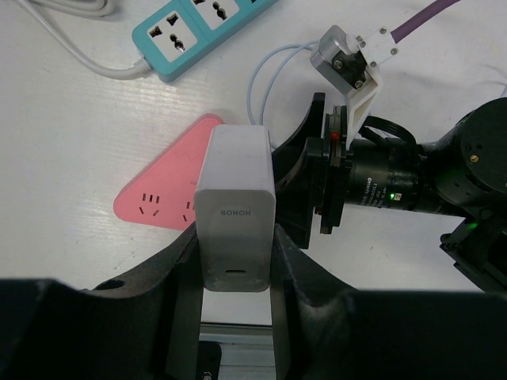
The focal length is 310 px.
At its longest, the white HONOR charger plug measures roughly 0.077 meters.
Width-wise, the white HONOR charger plug comes in at 0.029 meters.
In camera coordinates, the pink triangular socket strip has a depth of 0.305 meters.
The distance from the camera to the white HONOR charger plug is 0.108 meters.
From the pink triangular socket strip at (162, 207) to the white HONOR charger plug at (235, 198) it is 0.214 meters.
